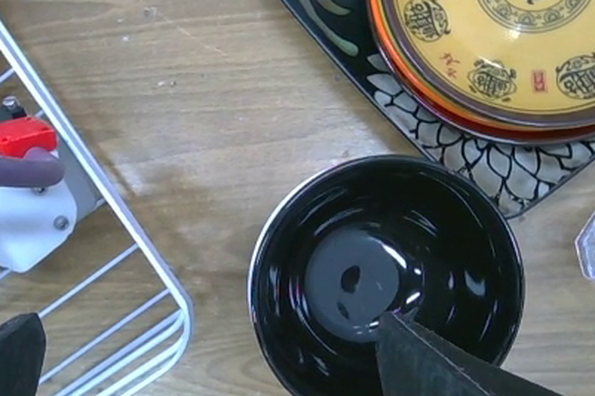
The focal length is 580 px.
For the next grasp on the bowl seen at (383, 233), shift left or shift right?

right

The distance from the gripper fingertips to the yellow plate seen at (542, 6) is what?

roughly 23.7 cm

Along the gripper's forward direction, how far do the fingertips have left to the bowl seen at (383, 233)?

roughly 10.5 cm

